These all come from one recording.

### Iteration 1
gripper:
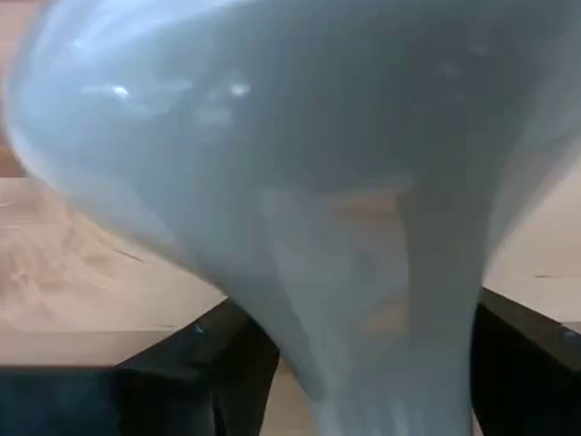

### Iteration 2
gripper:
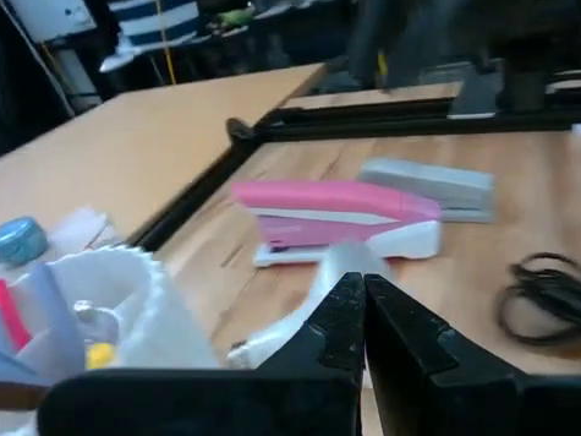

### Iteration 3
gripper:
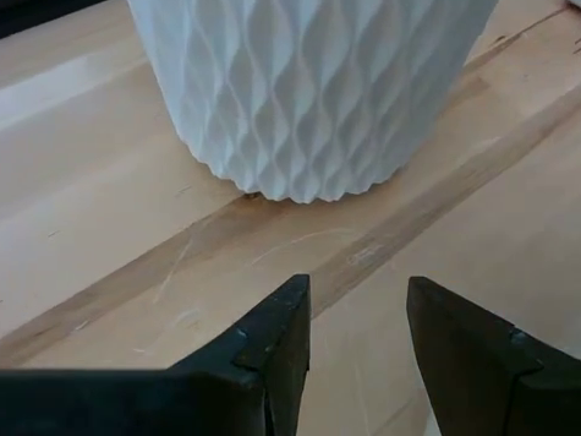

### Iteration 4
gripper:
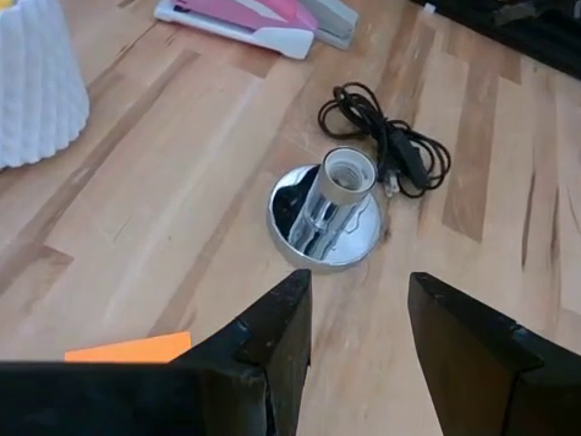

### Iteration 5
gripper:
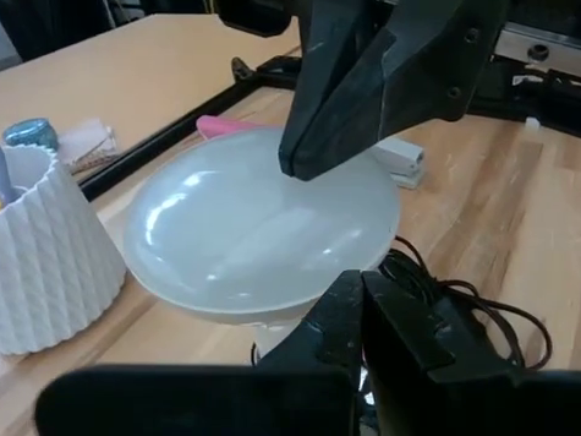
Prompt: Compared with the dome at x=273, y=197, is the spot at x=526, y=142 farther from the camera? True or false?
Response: true

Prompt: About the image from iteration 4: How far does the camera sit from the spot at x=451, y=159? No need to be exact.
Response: 40 centimetres

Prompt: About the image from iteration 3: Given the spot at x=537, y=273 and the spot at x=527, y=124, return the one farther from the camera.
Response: the spot at x=527, y=124

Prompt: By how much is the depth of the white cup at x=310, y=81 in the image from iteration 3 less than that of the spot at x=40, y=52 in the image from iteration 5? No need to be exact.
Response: 130 centimetres

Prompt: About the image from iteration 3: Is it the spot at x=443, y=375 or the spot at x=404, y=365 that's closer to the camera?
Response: the spot at x=443, y=375

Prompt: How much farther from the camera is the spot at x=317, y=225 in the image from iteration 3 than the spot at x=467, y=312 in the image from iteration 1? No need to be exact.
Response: 8 centimetres

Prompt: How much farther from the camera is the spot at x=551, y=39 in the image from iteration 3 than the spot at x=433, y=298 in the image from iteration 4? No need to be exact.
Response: 13 centimetres

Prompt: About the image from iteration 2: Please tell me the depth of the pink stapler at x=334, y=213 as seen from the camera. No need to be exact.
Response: 31 centimetres

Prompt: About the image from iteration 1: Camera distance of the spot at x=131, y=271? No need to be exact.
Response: 11 centimetres

